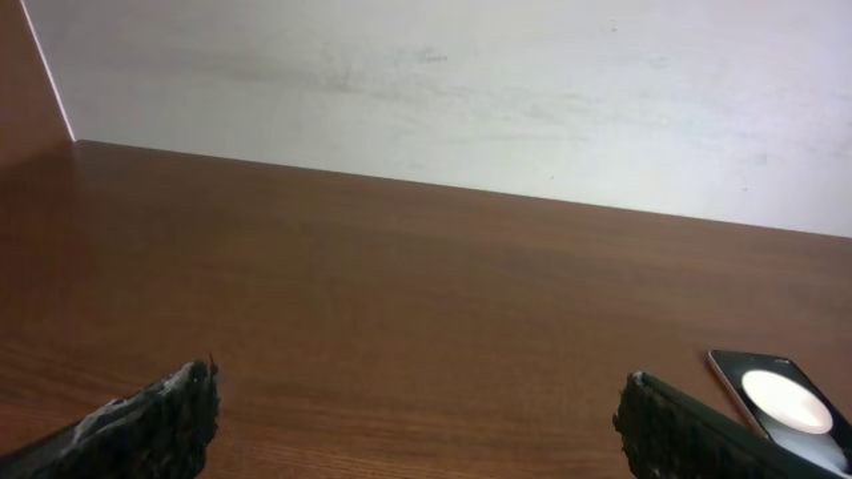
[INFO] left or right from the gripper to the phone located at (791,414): right
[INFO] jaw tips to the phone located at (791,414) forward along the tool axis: 15.6 centimeters
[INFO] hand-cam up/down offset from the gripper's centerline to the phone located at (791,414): down by 18.0 centimeters
